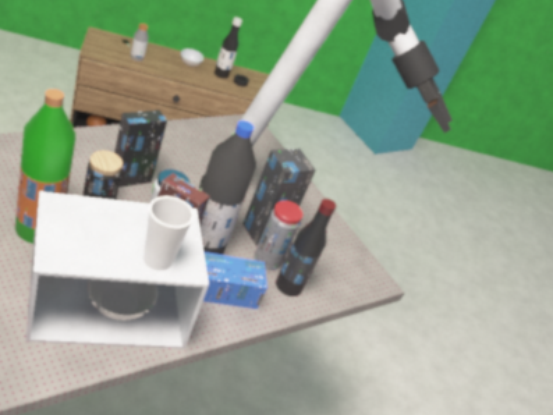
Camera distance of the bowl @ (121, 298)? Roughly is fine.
4 feet
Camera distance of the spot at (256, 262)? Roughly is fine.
4 feet
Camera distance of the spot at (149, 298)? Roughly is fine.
4 feet
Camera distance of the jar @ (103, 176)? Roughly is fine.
5 feet
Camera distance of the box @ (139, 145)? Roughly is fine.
5 feet
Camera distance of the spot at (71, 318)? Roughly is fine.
4 feet
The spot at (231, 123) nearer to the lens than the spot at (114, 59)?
yes
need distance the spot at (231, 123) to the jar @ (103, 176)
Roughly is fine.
2 feet
